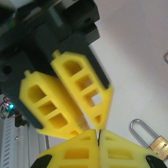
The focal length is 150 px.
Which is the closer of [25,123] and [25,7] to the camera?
[25,7]

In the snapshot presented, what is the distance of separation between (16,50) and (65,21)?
0.122 ft

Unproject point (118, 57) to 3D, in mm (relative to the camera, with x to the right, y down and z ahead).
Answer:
(81, -61, 348)

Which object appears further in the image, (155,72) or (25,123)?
(25,123)

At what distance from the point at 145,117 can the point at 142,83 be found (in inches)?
2.67

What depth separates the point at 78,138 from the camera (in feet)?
0.26

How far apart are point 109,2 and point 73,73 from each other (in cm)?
50.0

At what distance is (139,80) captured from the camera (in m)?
0.29

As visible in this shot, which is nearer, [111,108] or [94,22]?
[94,22]

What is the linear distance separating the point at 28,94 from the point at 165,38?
0.31 meters

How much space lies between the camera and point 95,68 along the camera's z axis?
0.314 ft

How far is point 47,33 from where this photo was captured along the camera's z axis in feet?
0.30

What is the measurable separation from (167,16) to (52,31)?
1.152ft

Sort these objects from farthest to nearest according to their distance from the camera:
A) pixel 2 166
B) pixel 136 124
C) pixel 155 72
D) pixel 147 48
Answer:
pixel 2 166
pixel 147 48
pixel 155 72
pixel 136 124

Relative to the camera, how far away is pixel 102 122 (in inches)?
4.02

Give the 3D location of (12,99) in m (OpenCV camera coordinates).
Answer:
(-0.046, 0.010, 0.102)

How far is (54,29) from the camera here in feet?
0.30

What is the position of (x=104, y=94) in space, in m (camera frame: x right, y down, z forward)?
(0.014, 0.007, 0.099)

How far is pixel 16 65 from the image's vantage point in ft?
0.33

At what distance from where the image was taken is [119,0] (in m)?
0.48

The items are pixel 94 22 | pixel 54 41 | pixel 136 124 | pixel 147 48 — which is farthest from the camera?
pixel 147 48

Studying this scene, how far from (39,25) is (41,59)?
0.03 meters

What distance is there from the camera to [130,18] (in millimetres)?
403
